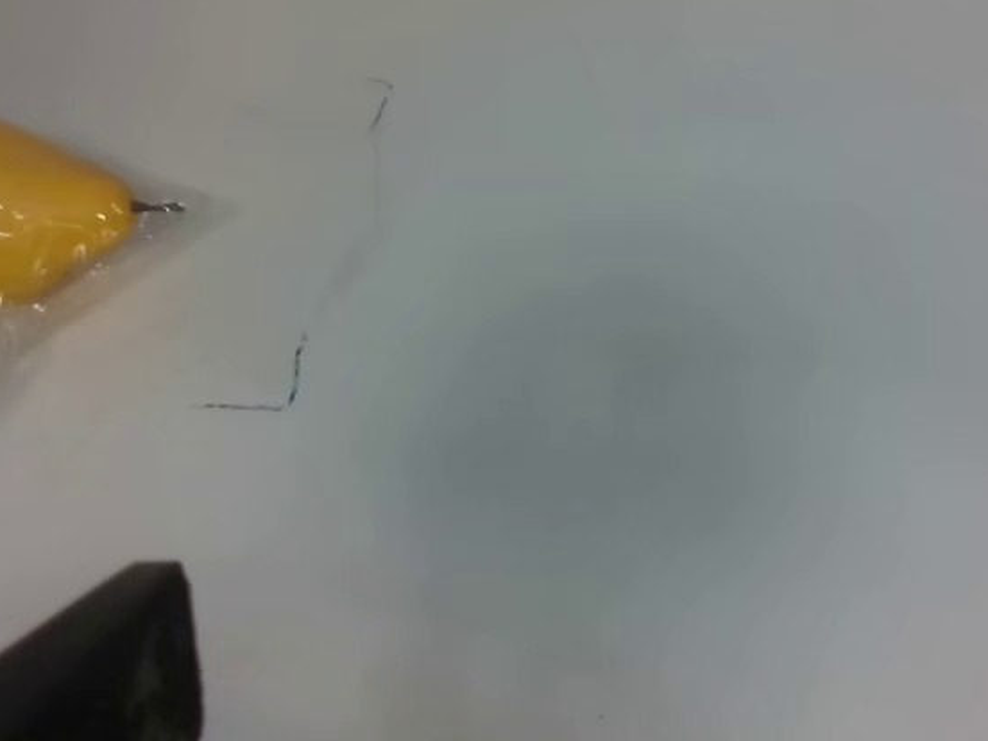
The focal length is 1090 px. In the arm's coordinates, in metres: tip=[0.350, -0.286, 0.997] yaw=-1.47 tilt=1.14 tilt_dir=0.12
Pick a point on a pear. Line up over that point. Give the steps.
Pear: at (47, 221)
Spot straight below the gripper: below the image
Gap right in the image ≈ -0.223 m
Gap up in the image ≈ 0.306 m
Image right, in the arm's axes = (cos(yaw), sin(yaw)) = (cos(-1.47), sin(-1.47)) = (0.101, -0.995)
Image up, in the arm's axes = (-sin(yaw), cos(yaw)) = (0.995, 0.101)
Move = gap right · image right + gap up · image up = -0.223 · (0.101, -0.995) + 0.306 · (0.995, 0.101) = (0.282, 0.253) m
Goal = tip + move = (0.350, -0.286) + (0.282, 0.253) = (0.632, -0.033) m
Distance to move = √(0.282² + 0.253²) = 0.379 m
Lined up already (within 0.02 m)? 0.379 ≥ 0.02, so no
